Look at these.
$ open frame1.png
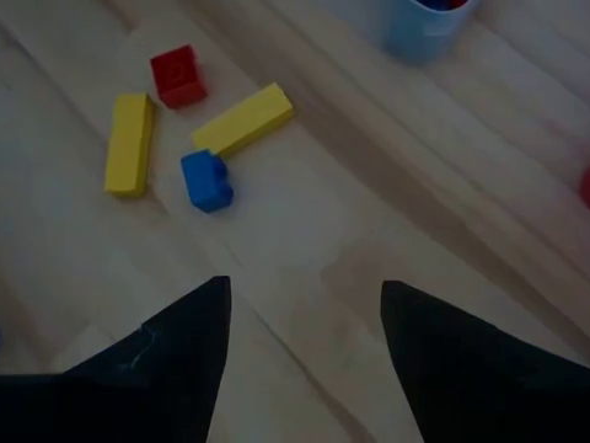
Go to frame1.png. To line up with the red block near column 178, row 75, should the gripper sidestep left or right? Left
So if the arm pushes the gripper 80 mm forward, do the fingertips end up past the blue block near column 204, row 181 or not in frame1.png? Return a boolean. False
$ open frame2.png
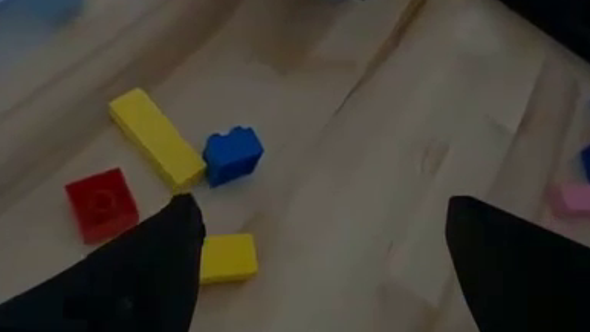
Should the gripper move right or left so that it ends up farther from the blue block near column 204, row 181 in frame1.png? Right
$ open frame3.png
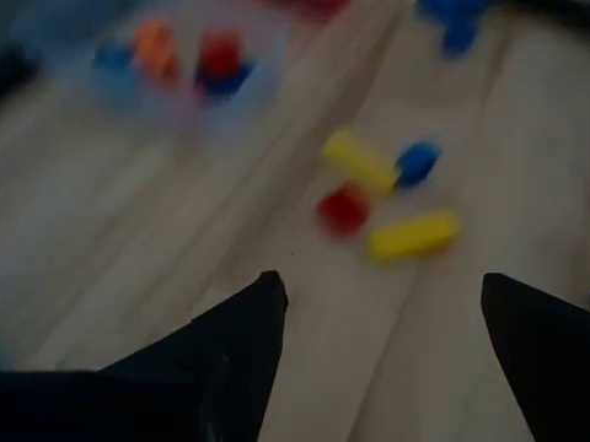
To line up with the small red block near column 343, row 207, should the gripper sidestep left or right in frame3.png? Left
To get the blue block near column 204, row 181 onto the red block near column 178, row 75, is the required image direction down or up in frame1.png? Up
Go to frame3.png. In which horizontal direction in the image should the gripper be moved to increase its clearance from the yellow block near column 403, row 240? Left
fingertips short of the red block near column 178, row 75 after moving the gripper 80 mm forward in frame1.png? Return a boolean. True
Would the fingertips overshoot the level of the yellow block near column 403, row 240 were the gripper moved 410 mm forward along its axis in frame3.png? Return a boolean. True
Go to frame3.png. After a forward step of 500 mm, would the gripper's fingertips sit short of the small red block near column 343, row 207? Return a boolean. False
